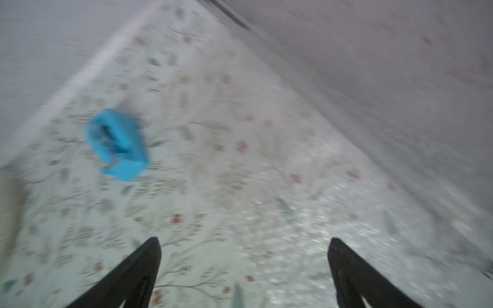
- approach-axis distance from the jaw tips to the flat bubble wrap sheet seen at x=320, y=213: 8.4 cm
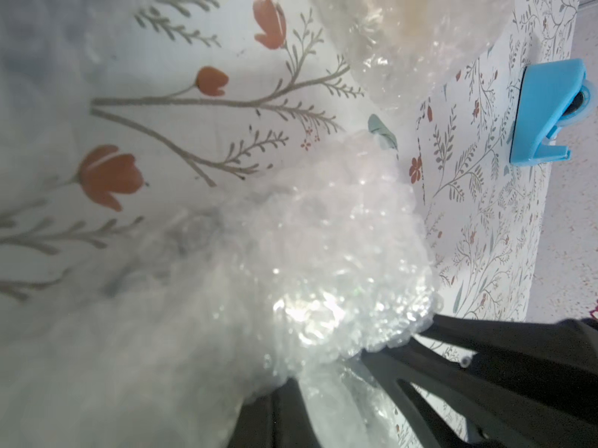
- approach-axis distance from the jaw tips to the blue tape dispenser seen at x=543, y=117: 24.6 cm
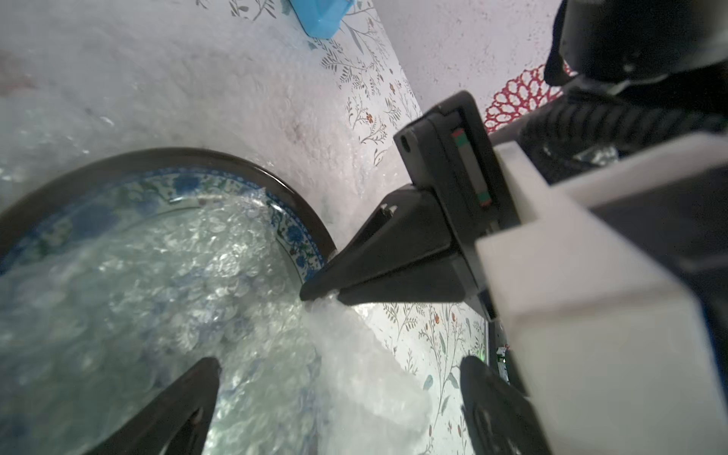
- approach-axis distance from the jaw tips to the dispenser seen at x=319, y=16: 24.9 cm
